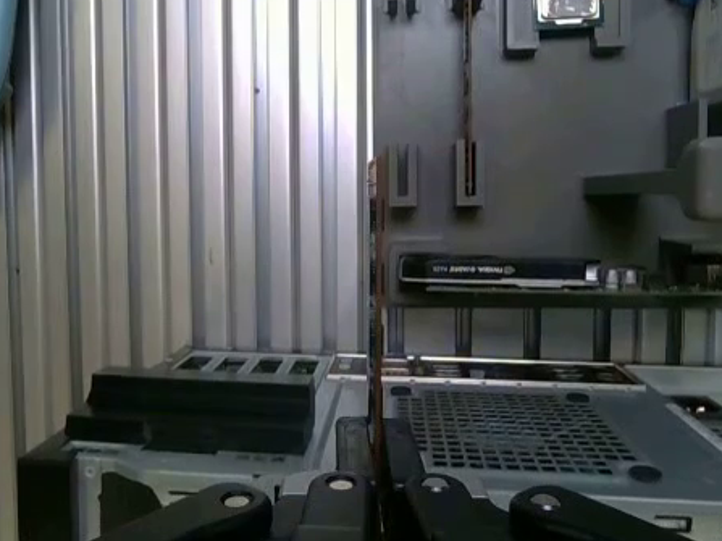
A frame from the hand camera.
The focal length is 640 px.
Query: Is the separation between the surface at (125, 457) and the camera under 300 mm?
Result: yep
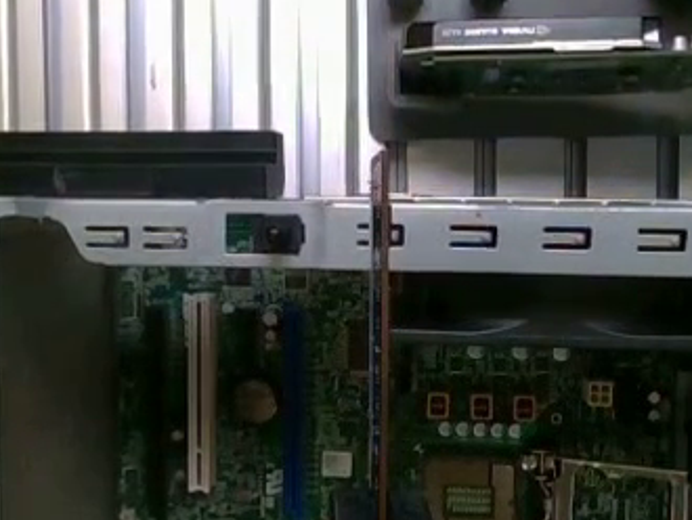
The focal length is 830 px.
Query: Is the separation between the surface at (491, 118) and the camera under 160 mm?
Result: nope
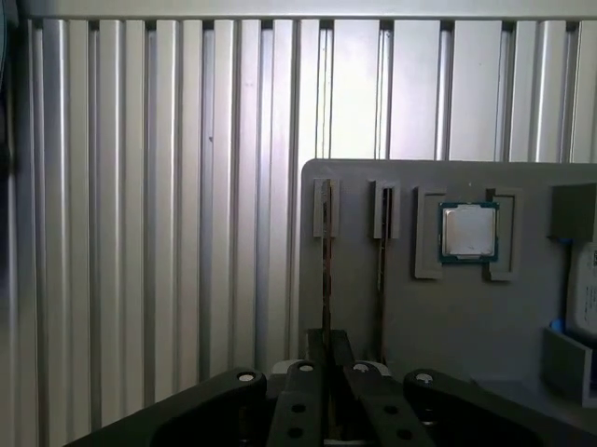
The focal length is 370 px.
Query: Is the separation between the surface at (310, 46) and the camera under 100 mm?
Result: nope
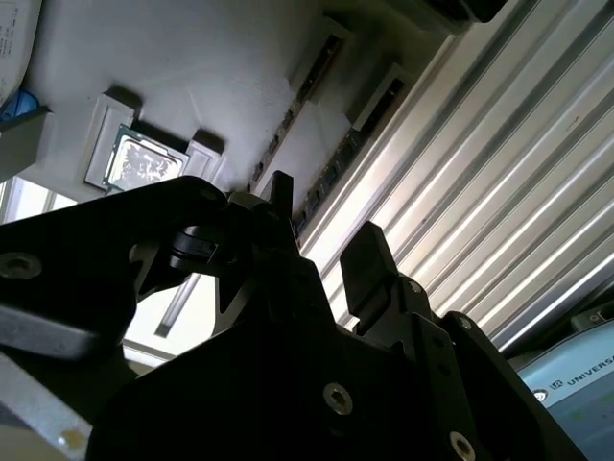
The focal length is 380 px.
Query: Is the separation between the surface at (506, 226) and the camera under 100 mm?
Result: nope
